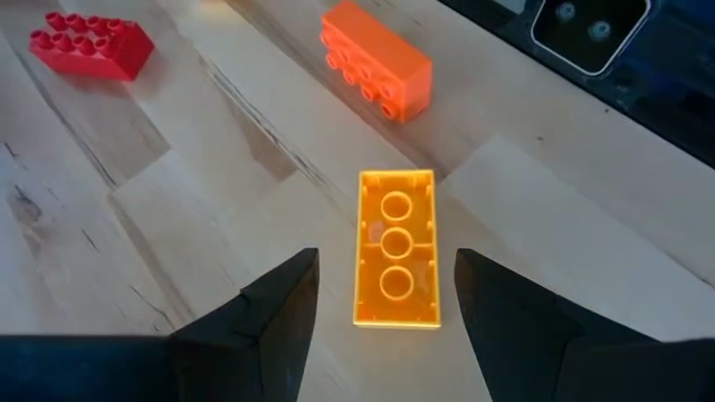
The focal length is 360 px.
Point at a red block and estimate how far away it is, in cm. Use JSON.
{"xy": [95, 46], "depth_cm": 21.7}
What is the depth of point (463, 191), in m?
0.178
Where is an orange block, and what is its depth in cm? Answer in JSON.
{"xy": [383, 65], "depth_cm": 17.4}
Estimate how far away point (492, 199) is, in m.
0.175
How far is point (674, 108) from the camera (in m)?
0.180
